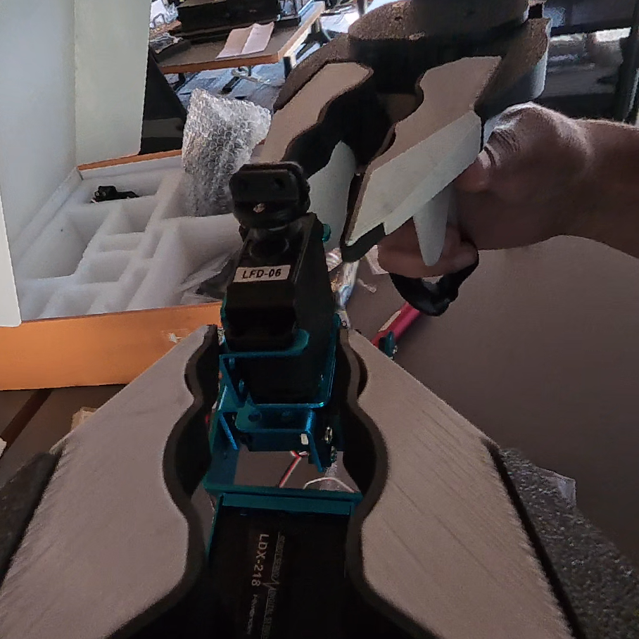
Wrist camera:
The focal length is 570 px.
Q1. Which is closer: the dark table at (x=561, y=371), the spot at pixel (x=333, y=507)?
A1. spot at pixel (x=333, y=507)

Q2. the depth at the spot at pixel (x=559, y=458)? (Unit: centimeters)
A2. 40.8

Q3. 100cm — is the foam insert at (x=107, y=260) closer than that to the camera?
A3. Yes.

Q4. Compare the depth of the spot at pixel (x=628, y=155) and the spot at pixel (x=545, y=327); which is closer to the camera?
A4. spot at pixel (x=628, y=155)

Q5. Work out which of the spot at pixel (x=625, y=603) and the spot at pixel (x=589, y=38) is closer to the camera.
A5. spot at pixel (x=625, y=603)

Q6. What's the depth of the spot at pixel (x=83, y=345) in this frame? (Unit: centimeters)
A6. 50.7

